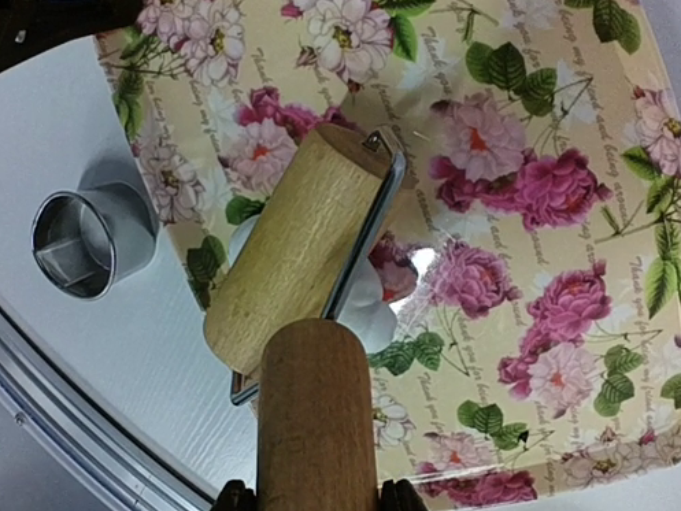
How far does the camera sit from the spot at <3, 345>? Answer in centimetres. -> Somewhere near 28.8 cm.
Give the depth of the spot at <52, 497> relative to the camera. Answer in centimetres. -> 34.8 cm, roughly.
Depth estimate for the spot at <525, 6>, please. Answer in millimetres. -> Its depth is about 135 mm.
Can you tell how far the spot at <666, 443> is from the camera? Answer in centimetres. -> Maybe 16.8 cm.
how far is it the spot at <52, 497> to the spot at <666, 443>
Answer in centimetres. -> About 47.8 cm, straight-line.
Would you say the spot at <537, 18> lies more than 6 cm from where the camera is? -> Yes.
